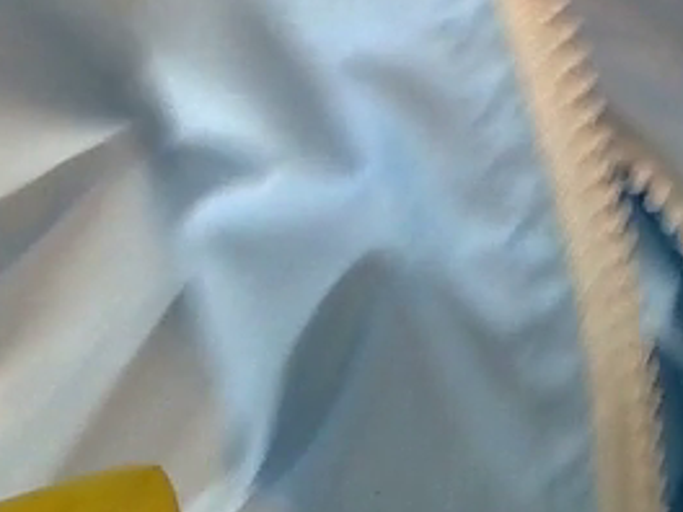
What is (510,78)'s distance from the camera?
11.5cm

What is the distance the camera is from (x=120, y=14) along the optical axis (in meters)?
0.126

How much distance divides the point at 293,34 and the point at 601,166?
0.131ft

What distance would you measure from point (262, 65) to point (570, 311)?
1.85 inches

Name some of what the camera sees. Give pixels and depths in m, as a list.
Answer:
- zipper [552, 89]: 0.114 m

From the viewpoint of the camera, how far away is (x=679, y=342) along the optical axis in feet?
0.422

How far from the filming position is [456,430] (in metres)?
0.125

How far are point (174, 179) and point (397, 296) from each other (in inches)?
1.24

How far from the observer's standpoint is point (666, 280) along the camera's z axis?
127mm

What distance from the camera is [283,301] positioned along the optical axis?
0.129 meters

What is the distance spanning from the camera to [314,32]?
12.2cm

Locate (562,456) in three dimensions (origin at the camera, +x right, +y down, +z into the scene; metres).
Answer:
(0.026, 0.024, 0.121)

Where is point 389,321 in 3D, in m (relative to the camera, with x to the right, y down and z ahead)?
(0.006, 0.008, 0.128)

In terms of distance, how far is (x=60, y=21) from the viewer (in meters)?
0.129
